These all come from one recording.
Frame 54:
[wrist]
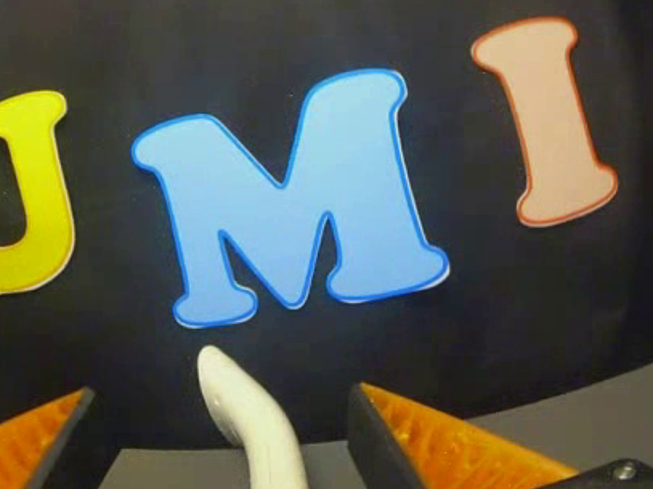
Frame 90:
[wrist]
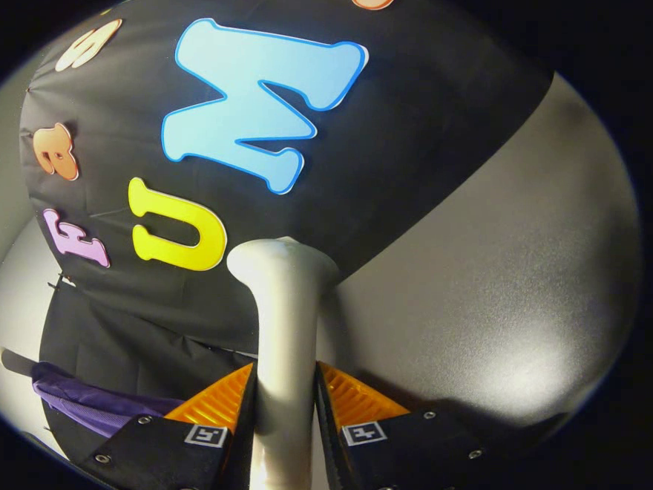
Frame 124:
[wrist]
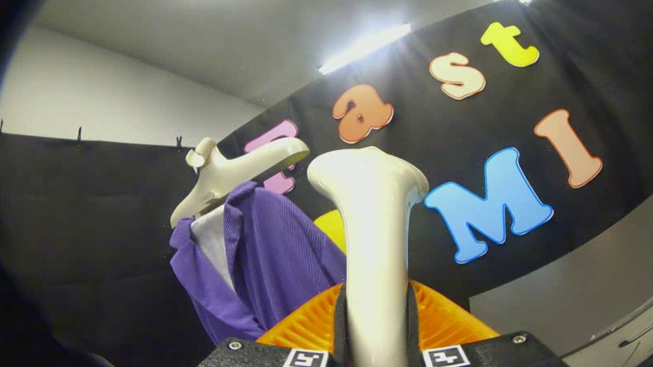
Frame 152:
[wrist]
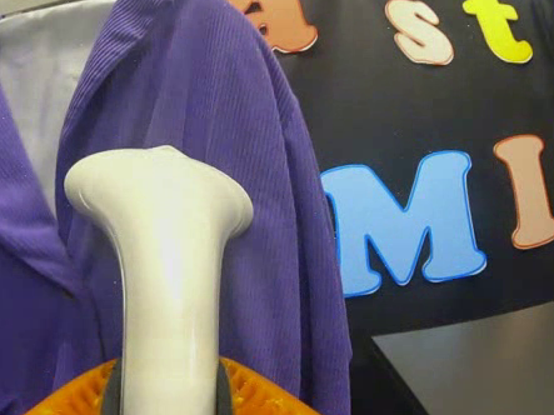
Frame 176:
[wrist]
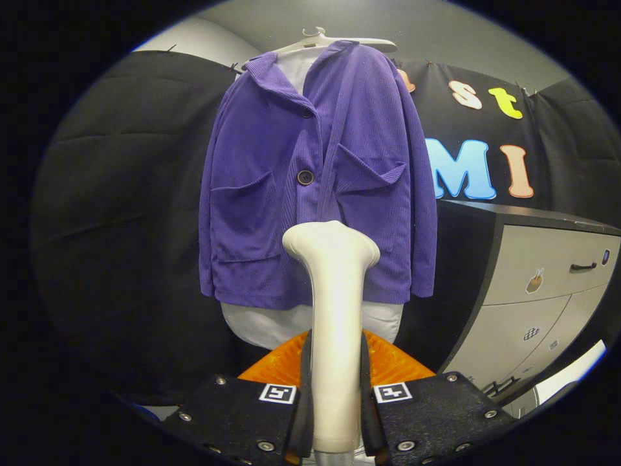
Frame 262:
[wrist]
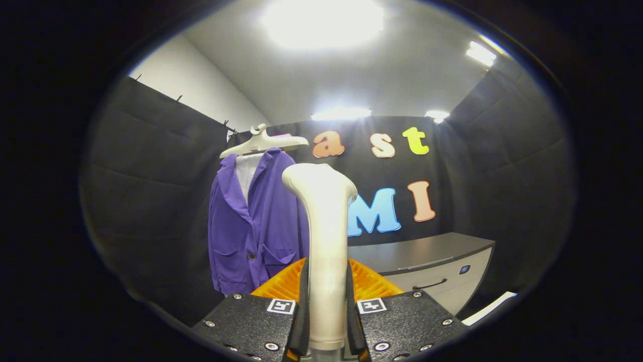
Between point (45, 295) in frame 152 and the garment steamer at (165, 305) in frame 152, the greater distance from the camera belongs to point (45, 295) in frame 152.
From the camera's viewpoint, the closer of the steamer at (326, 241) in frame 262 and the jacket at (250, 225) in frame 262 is the steamer.
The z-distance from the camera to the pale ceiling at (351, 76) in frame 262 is 1925 mm.
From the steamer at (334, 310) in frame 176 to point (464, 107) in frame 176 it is 1157 mm.
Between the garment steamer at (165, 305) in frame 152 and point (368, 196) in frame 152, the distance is 776 mm.
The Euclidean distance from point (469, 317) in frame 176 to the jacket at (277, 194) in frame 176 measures 366 mm.
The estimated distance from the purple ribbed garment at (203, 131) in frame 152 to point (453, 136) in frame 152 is 809 mm.
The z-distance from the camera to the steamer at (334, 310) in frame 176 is 123 mm.
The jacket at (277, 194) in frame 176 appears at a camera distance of 294 mm.
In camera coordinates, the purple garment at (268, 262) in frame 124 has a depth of 346 mm.
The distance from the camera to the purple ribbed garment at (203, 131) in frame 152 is 249 mm.
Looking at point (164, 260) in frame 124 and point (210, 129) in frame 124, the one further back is point (210, 129) in frame 124.
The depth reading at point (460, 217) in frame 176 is 291 mm.
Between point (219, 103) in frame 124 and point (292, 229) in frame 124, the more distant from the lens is point (219, 103) in frame 124.
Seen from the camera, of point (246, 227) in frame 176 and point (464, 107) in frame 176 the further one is point (464, 107) in frame 176.
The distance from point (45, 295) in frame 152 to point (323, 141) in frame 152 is 742 mm.
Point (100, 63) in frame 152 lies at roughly 238 mm from the camera.
